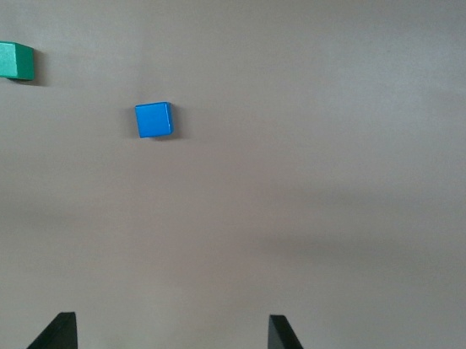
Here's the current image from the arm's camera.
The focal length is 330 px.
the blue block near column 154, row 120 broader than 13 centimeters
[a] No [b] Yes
[a] No
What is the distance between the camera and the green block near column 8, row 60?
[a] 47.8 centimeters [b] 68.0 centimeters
[a] 47.8 centimeters
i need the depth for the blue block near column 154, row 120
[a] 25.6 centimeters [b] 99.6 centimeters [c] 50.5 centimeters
[c] 50.5 centimeters
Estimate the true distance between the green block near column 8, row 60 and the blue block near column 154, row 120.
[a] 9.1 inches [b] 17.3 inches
[a] 9.1 inches
